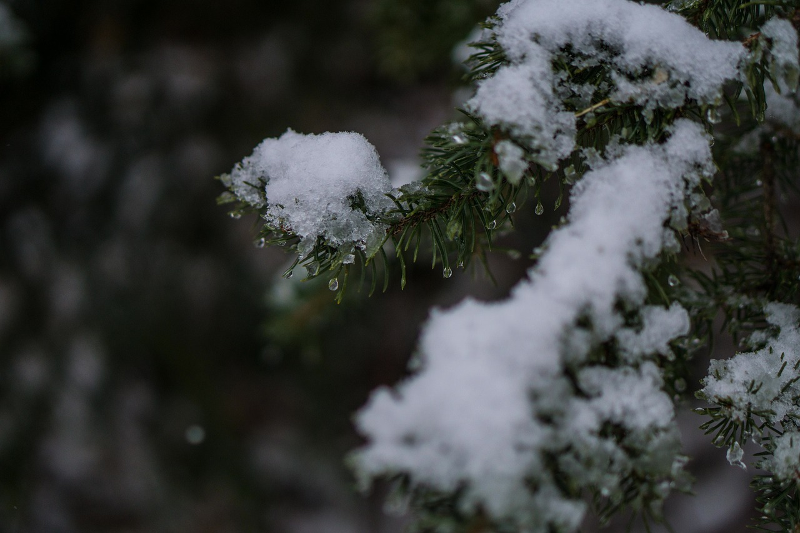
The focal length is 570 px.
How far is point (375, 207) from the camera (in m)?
0.303
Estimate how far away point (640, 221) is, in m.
0.250
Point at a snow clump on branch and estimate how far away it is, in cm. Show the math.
Location: (545, 367)
Endpoints: (462, 504), (705, 136)
Span in the image = sqrt((705 - 462)^2 + (504 - 136)^2) = 441 px
Actual span ≈ 17.0 cm
Depth = focal length * actual span / span in the image = 570 * 17.0 / 441 = 22.0 cm
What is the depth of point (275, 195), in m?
0.297
